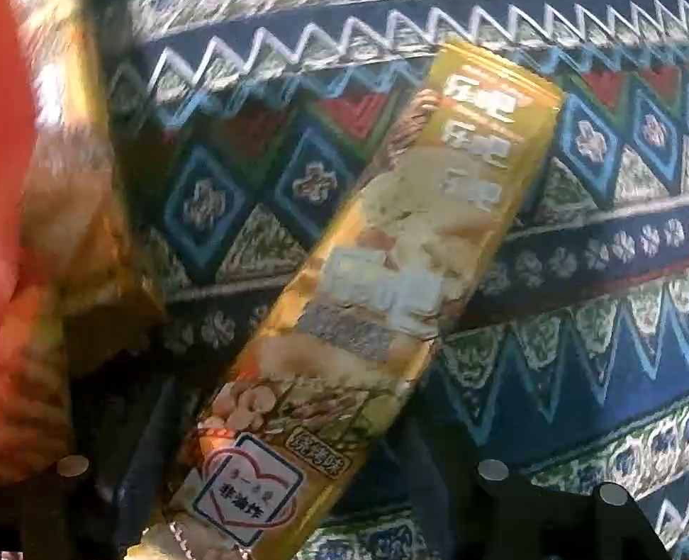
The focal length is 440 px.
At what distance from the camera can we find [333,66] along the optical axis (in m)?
0.132

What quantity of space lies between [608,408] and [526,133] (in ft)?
0.301

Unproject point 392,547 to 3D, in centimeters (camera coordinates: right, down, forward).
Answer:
(1.7, 8.0, 11.3)

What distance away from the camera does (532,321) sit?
12.5 centimetres

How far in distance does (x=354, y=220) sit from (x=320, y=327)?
26 millimetres

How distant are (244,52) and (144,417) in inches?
4.64

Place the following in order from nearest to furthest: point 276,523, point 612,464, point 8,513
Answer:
1. point 8,513
2. point 276,523
3. point 612,464

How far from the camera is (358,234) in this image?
0.330 feet

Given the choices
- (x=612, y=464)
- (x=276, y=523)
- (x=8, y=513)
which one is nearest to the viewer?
(x=8, y=513)

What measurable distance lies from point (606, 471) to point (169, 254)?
159 mm

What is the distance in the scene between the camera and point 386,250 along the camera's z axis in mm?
100

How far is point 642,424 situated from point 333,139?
0.473 feet

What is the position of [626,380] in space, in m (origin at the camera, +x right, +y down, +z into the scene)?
(0.098, 0.034, 0.125)

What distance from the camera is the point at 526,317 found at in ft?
0.410

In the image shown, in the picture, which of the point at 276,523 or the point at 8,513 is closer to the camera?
the point at 8,513

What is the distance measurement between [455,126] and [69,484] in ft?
0.388

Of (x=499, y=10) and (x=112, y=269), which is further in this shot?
(x=499, y=10)

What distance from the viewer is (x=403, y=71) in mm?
133

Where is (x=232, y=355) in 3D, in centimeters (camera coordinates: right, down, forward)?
(-3.1, 2.1, 11.8)

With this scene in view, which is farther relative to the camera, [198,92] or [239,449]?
[198,92]

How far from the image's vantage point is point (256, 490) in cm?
8.8

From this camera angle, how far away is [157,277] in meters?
0.119

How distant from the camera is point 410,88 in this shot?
0.433ft
